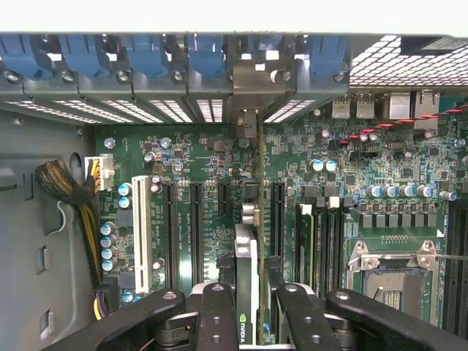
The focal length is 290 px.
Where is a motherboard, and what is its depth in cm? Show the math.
Position in the image: (356, 210)
Edges: (99, 201), (449, 220)
Apparent size = √((449 - 99)² + (220 - 201)²) = 351 px
Physical size ≈ 27.6 cm
Distance = focal length × physical size / apparent size = 290 × 27.6 / 351 = 22.8 cm
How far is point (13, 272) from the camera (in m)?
0.139
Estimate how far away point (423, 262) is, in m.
0.226
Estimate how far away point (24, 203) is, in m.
0.147
